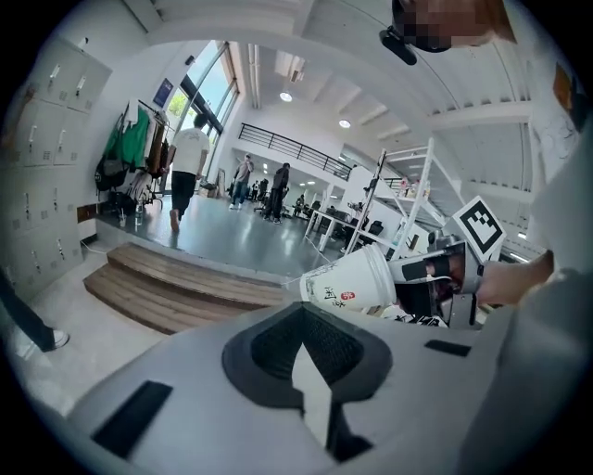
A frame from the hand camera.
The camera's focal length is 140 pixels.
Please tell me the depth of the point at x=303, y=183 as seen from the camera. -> around 690.0 cm
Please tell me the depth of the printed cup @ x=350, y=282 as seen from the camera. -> around 14.0 cm
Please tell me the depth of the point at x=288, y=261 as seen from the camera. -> around 191.9 cm
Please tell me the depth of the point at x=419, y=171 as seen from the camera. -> around 113.1 cm
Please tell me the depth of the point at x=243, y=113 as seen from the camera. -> around 486.7 cm
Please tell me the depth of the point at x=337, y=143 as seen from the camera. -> around 657.9 cm
